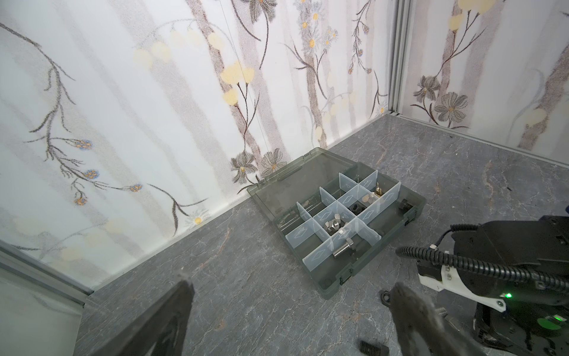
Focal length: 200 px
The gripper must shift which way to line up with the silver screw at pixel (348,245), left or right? Right.
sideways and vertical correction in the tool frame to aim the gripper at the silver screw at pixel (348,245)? Right 12.6 centimeters; down 22.4 centimeters.
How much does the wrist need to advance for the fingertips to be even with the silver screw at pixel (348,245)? 24.9 centimeters.
